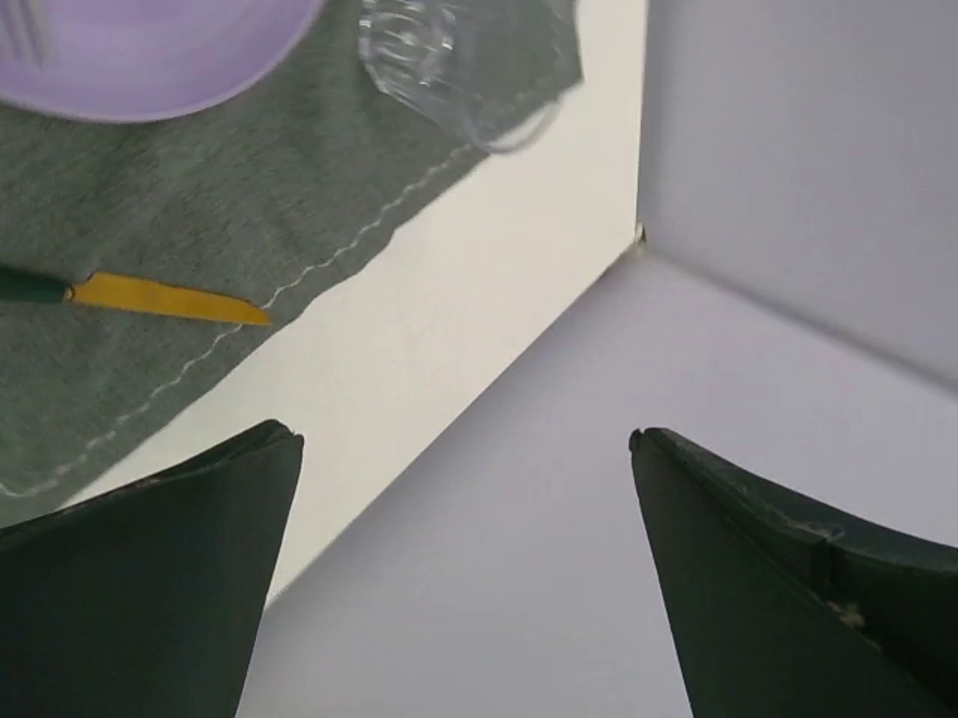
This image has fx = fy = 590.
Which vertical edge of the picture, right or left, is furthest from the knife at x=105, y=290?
right
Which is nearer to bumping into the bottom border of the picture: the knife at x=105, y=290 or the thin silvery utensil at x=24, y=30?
the knife
